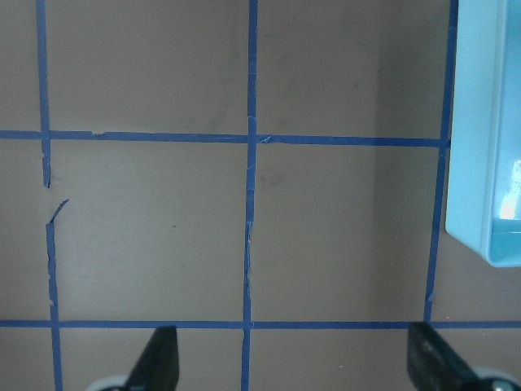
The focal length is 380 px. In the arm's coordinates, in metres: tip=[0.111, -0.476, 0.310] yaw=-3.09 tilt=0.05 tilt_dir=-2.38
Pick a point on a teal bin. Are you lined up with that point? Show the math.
Teal bin: pixel (483, 199)
Spot straight below the gripper: (262, 222)
Error right in the image ≈ 0.232 m
Error up in the image ≈ 0.028 m
Image right, in the arm's axes = (cos(yaw), sin(yaw)) = (cos(-3.09), sin(-3.09)) = (-0.999, -0.052)
Image up, in the arm's axes = (-sin(yaw), cos(yaw)) = (0.052, -0.999)
Move = error right × image right + error up × image up = 0.232 × (-0.999, -0.052) + 0.028 × (0.052, -0.999) = (-0.230, -0.040) m
Target = tip + move = (0.111, -0.476) + (-0.230, -0.040) = (-0.119, -0.516) m
Distance to move = √((-0.230)² + (-0.040)²) = 0.233 m
Lined up (within 0.02 m)? 0.233 ≥ 0.02, so no
